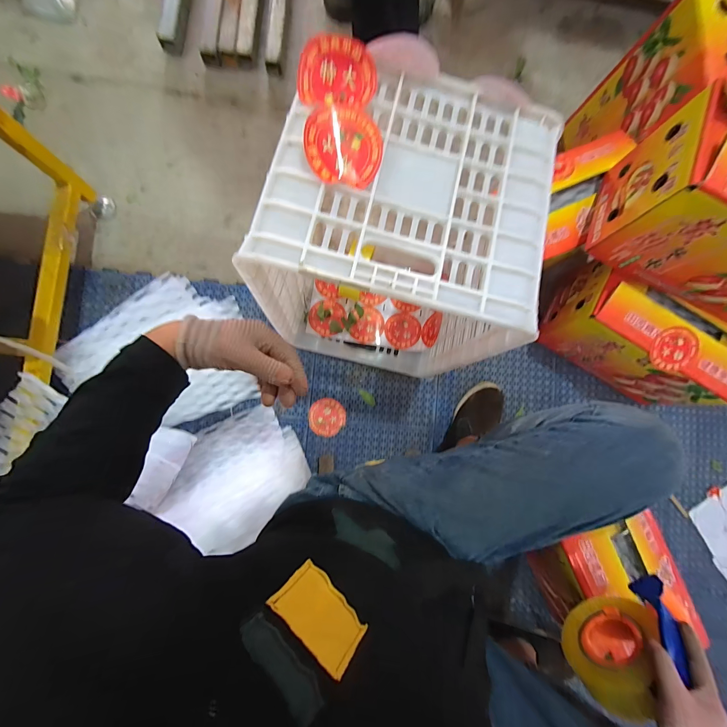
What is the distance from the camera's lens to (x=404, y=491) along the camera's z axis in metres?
0.43

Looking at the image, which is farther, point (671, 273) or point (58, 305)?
point (58, 305)

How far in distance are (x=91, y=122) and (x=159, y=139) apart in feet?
0.53

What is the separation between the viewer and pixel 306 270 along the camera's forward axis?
1.079 ft

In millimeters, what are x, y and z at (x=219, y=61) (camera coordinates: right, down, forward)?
(-364, -763, 833)

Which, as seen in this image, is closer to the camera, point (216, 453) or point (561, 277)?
point (216, 453)

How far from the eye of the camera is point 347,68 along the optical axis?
0.36 m

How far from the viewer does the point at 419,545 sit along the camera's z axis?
385mm

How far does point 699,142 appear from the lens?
1.510ft

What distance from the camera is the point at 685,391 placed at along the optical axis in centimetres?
70.2

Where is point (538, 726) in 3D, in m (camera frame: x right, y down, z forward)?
(0.215, 0.444, 0.403)

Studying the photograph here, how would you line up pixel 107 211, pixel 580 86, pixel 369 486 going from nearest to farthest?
pixel 369 486, pixel 107 211, pixel 580 86

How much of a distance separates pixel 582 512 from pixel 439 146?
17.96 inches

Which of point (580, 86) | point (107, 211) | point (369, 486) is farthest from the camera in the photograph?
point (580, 86)

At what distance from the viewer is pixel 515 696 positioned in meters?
0.43

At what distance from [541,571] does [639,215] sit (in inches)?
28.97

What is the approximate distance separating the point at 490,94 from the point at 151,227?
2.619 feet

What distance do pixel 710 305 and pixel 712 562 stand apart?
2.327 feet

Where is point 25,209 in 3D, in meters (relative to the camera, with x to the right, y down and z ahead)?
(-0.824, -0.376, 0.804)

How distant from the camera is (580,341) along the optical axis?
74.4 cm

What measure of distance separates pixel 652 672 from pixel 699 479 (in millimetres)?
740

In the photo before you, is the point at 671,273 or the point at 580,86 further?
the point at 580,86

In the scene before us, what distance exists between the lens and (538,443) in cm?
40.7
